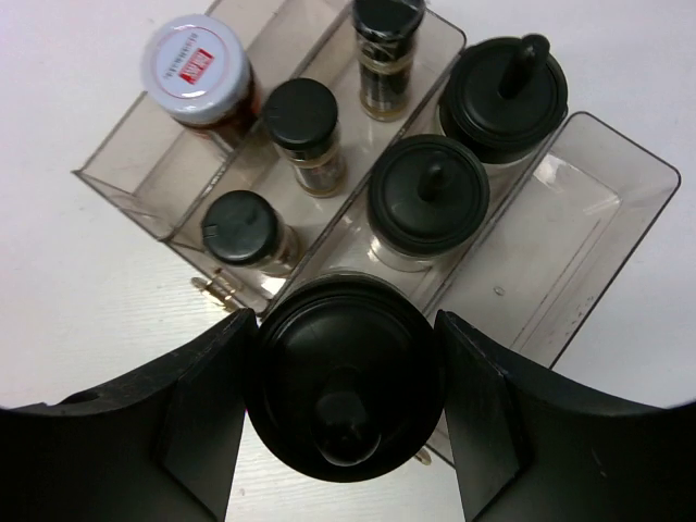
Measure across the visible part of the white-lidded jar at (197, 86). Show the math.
True span ~ 5.9 cm
Edges: (176, 118), (235, 34)
Span in the image = sqrt((235 - 176)**2 + (118 - 34)**2) = 103 px
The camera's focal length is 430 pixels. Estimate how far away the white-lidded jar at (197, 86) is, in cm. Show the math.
Distance from the camera = focal length * true span / span in the image = 430 * 5.9 / 103 = 24.6 cm
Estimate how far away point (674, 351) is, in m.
0.301
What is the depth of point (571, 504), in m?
0.061
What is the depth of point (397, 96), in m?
0.301
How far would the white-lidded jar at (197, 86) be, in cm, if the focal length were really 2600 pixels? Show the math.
Distance from the camera = focal length * true span / span in the image = 2600 * 5.9 / 103 = 148.9 cm
